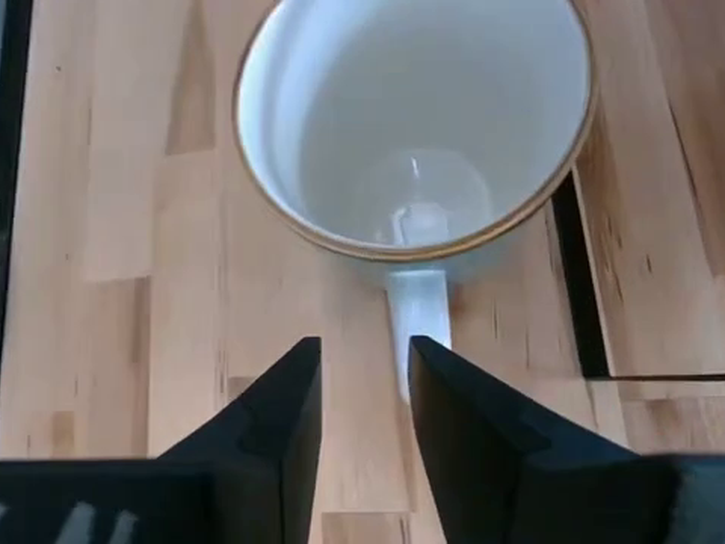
Looking at this photo, what's the depth of the point at (x=443, y=352) in cm?
Answer: 9.7
Depth reading at the point at (x=327, y=426) in cm?
Answer: 22.8
Between the point at (x=443, y=352) and the point at (x=697, y=176), what's the distance in cm?
Answer: 19.5
